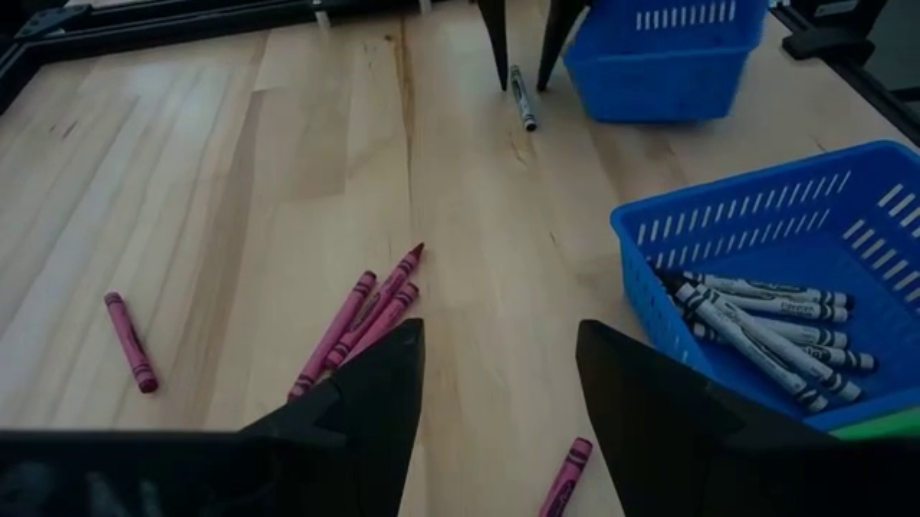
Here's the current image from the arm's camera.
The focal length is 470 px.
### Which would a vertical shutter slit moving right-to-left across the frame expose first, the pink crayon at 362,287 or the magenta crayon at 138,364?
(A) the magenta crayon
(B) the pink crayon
B

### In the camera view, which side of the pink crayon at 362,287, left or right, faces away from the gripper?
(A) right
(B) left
B

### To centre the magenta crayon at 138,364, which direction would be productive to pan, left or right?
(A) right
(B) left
B

